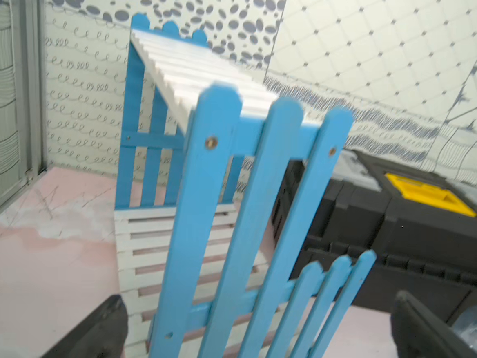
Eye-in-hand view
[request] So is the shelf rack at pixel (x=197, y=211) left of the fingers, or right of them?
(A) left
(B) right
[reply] A
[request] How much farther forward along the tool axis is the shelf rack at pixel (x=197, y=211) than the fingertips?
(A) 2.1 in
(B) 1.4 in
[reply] A
